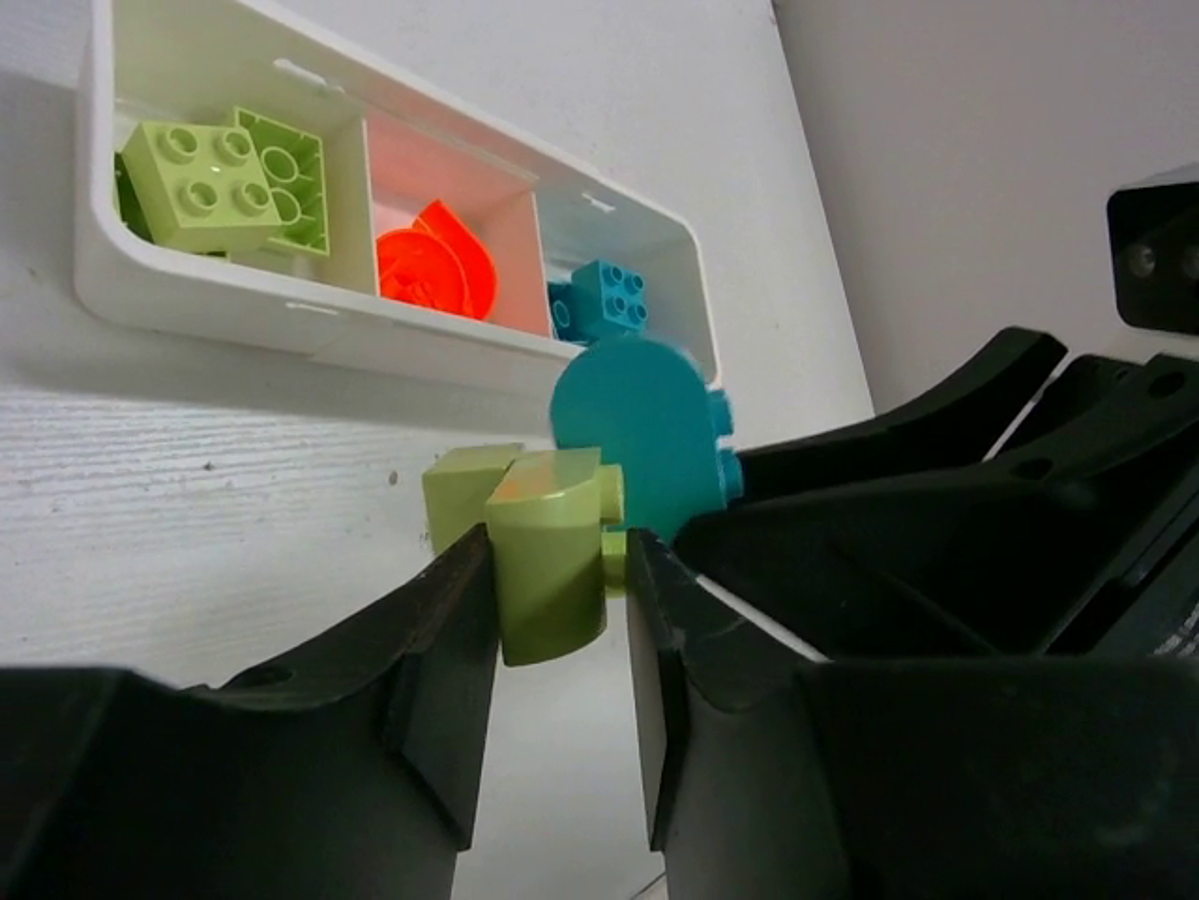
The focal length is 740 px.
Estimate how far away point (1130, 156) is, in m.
0.62
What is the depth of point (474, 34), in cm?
39.0
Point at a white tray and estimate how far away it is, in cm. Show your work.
Pixel: (405, 145)
Edges: (375, 369), (425, 85)
Size in the image = sqrt((425 - 375)^2 + (369 - 85)^2) = 288 px
Real size: about 10.5 cm
Depth = focal length * real size / size in the image = 740 * 10.5 / 288 = 27.0 cm
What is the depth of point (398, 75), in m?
0.26
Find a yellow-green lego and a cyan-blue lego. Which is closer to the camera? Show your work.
Yellow-green lego: at (197, 177), depth: about 20.8 cm
Cyan-blue lego: at (634, 398), depth: about 17.5 cm
Depths: 17.5 < 20.8
Closer to the camera: cyan-blue lego
